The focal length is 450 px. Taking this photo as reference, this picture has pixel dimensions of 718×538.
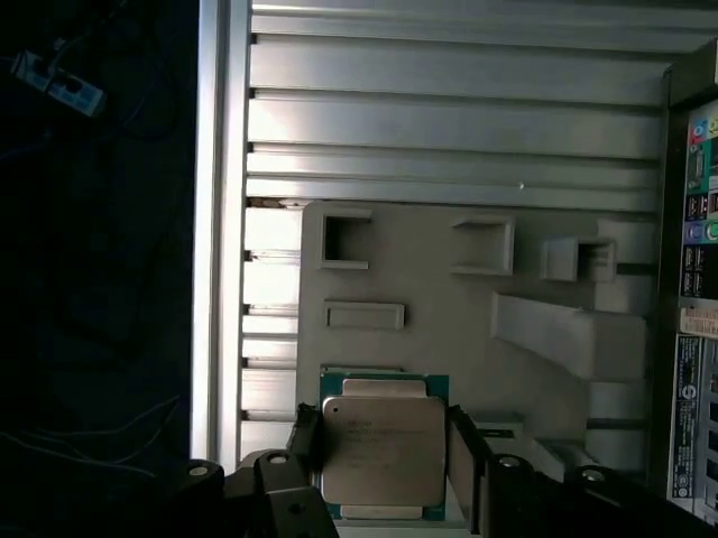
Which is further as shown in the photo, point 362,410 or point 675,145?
point 675,145

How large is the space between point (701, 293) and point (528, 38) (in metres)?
0.217

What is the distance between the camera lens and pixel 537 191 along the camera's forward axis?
1.084 ft

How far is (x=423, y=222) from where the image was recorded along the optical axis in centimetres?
32.3

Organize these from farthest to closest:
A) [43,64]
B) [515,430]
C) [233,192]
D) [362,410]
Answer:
[43,64] → [233,192] → [515,430] → [362,410]

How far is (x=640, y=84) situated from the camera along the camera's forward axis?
32.8 cm

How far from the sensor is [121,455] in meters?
1.171

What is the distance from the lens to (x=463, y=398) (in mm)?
329

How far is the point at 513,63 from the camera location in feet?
1.073

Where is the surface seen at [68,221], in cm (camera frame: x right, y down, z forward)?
(-74.8, -14.6, 114.4)

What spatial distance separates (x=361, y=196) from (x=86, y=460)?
123.9 cm

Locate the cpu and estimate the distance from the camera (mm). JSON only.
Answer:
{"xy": [381, 454], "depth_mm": 150}

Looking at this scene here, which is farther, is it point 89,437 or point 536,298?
point 89,437

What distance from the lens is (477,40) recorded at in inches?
12.85

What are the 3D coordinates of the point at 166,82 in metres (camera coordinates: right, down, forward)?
(-0.492, -0.506, 1.141)

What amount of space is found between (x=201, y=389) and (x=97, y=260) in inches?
39.50

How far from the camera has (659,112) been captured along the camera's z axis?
33.0 cm

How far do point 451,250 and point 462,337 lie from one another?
65mm

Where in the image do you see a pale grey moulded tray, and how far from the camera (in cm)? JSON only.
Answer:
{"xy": [449, 304], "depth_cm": 32.5}
